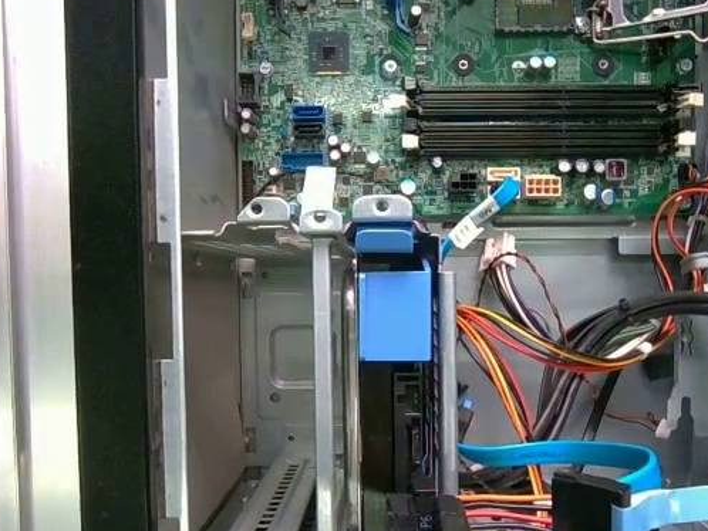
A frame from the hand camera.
[request] Depth of the disk @ column 395, row 381 from the viewer in centimeters? Format: JSON
[reply] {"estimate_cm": 16.7}
[request] Depth of pixel column 174, row 284 from the viewer in centimeters? Format: JSON
[reply] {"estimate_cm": 15.8}
[request] Depth of pixel column 78, row 212 from the viewer in centimeters? Format: JSON
[reply] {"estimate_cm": 15.2}
[request] Depth of pixel column 633, row 129 from the viewer in centimeters? Format: JSON
[reply] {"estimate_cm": 29.4}
[request] Depth of pixel column 236, row 327 from the viewer in centimeters? Format: JSON
[reply] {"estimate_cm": 31.2}
[request] Depth of pixel column 558, row 452 from the viewer in centimeters? Format: JSON
[reply] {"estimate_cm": 19.6}
[request] Compute the depth of pixel column 310, row 175 in camera coordinates. [centimeters] Format: JSON
[reply] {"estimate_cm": 25.1}
